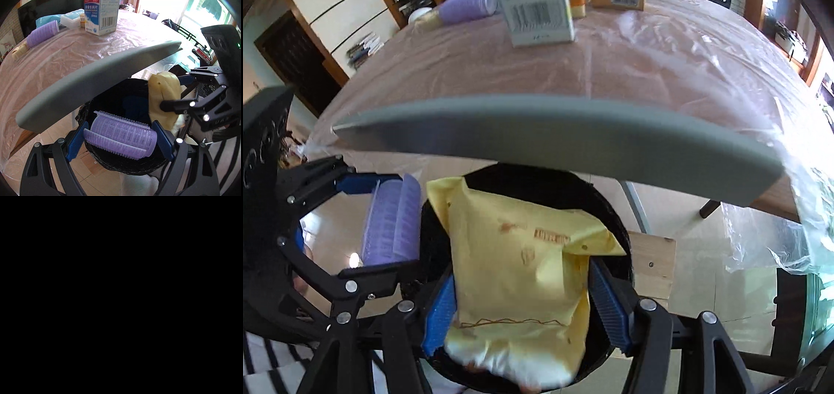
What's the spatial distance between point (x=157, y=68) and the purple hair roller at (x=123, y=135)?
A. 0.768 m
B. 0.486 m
B. 0.486 m
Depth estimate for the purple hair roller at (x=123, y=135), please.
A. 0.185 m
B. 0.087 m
B. 0.087 m
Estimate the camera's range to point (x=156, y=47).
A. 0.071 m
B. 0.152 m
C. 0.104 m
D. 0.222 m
C. 0.104 m
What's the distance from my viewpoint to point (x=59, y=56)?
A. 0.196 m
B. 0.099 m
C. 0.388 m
B. 0.099 m
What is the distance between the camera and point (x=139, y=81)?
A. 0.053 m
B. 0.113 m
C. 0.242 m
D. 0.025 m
C. 0.242 m
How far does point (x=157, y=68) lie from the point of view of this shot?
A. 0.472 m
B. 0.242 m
A. 0.472 m
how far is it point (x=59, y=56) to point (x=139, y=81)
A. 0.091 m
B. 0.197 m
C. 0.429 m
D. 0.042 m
B. 0.197 m
